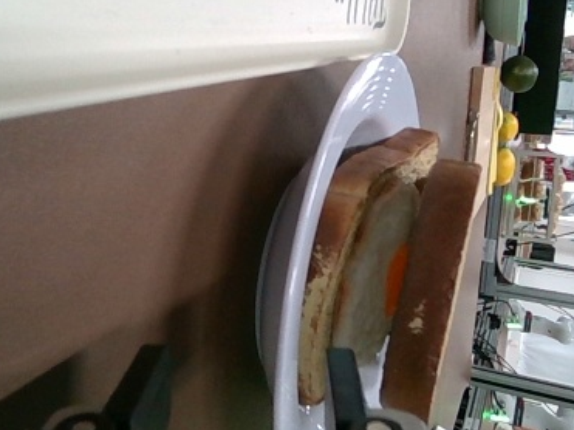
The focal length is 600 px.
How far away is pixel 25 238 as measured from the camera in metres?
0.132

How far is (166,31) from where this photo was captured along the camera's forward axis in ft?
0.543

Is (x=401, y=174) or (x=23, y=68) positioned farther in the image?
(x=401, y=174)

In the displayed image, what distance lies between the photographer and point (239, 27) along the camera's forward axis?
0.667 feet

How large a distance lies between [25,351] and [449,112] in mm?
620

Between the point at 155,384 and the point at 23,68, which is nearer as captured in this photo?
the point at 23,68

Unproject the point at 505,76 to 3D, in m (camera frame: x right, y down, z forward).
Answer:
(0.392, -0.249, 1.061)

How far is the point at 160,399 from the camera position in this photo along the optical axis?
0.155 metres

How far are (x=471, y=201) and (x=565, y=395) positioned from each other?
4.842 ft

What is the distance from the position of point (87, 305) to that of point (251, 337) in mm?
107

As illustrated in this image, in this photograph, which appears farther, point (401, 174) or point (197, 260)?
point (401, 174)

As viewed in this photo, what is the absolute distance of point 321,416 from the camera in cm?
28.4

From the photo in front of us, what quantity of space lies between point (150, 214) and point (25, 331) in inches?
1.98

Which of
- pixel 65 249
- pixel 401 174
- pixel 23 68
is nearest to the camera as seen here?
pixel 23 68

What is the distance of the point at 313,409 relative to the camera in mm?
272

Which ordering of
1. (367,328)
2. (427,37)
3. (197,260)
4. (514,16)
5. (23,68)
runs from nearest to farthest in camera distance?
(23,68) < (197,260) < (367,328) < (427,37) < (514,16)

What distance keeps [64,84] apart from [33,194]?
0.083 feet

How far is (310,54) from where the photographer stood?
10.07 inches

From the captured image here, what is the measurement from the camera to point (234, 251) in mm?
228

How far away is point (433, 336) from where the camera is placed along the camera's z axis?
211 millimetres

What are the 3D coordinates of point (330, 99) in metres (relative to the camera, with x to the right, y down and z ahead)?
(0.022, -0.059, 0.305)

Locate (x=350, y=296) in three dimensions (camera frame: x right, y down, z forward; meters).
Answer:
(0.026, 0.033, 0.248)

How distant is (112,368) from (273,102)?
0.401 feet
